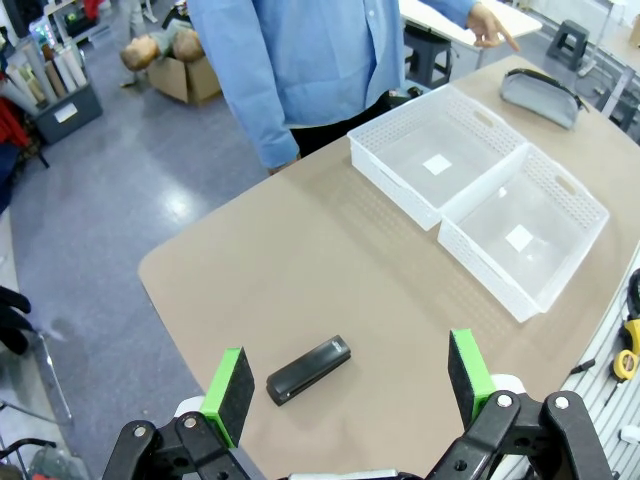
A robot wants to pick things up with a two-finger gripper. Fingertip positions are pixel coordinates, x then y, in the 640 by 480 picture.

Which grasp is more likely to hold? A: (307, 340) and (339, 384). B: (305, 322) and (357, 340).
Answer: A

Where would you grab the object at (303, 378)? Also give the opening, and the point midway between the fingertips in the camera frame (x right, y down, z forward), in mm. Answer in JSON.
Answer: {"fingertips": [[295, 355], [319, 388]], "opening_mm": 54, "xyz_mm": [-19, 164, 454]}

